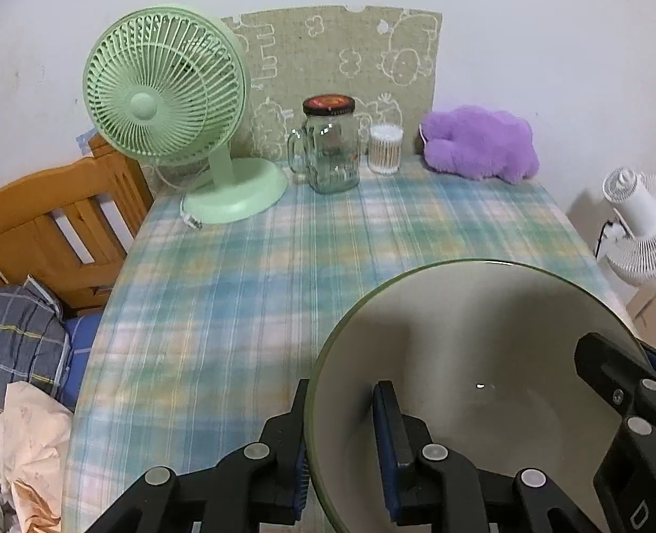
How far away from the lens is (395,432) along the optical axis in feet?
0.262

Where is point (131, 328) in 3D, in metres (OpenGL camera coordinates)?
(-0.238, -0.068, -0.339)

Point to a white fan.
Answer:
[650, 230]

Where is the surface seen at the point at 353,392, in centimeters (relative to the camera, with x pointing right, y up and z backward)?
(0.9, -4.2, -10.4)

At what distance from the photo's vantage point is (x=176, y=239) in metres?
0.445

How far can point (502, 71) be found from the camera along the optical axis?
1.504 ft

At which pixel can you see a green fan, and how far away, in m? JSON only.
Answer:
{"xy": [165, 92], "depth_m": 0.277}

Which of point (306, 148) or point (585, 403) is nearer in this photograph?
point (585, 403)

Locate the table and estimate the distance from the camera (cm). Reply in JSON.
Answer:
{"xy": [245, 305], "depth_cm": 35.6}

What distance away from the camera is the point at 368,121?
1.792 feet

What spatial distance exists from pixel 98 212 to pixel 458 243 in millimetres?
718

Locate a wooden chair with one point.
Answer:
[48,230]

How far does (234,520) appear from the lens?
1.89 inches

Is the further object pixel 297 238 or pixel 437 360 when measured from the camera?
pixel 297 238

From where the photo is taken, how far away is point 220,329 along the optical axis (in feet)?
1.095

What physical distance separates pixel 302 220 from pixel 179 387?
271 millimetres

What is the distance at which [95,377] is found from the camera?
0.962 ft

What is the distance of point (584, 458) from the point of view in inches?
3.38

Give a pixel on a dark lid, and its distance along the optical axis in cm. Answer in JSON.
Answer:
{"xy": [329, 105], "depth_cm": 40.3}

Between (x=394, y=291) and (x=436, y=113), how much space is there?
0.504 m

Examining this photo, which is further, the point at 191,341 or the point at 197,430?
the point at 191,341

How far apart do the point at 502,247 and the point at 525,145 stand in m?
0.238

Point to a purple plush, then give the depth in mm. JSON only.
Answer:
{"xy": [480, 145], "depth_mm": 484}
